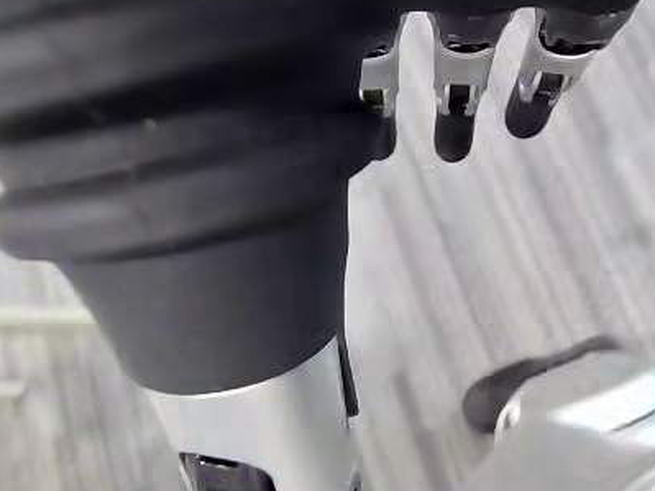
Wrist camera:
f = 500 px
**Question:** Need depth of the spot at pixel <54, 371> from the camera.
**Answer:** Approx. 89.7 cm

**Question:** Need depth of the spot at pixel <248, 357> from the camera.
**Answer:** Approx. 6.5 cm

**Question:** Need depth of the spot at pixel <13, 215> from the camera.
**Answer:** Approx. 5.9 cm

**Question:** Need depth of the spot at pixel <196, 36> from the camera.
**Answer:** Approx. 4.9 cm

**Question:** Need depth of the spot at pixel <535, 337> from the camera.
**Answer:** Approx. 56.1 cm

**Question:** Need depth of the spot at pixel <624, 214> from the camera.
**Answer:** Approx. 54.4 cm

